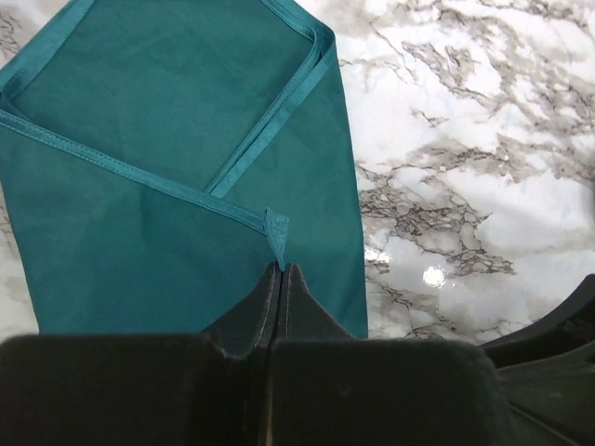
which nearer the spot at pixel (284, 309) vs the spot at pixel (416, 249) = spot at pixel (284, 309)
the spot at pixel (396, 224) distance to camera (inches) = 11.6
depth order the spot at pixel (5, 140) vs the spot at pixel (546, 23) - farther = spot at pixel (546, 23)
